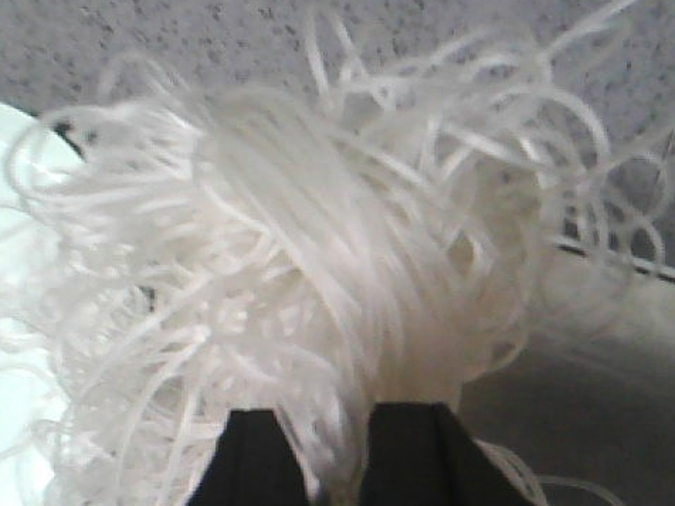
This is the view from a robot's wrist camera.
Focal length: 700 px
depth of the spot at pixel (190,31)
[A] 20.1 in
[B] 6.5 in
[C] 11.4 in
C
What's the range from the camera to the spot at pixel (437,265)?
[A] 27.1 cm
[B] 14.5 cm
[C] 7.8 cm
B
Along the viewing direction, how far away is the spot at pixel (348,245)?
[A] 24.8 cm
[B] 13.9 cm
B
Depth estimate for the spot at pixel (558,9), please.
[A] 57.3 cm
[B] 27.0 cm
B
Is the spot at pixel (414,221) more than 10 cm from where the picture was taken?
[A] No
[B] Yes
B
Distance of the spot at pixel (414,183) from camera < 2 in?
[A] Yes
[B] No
B
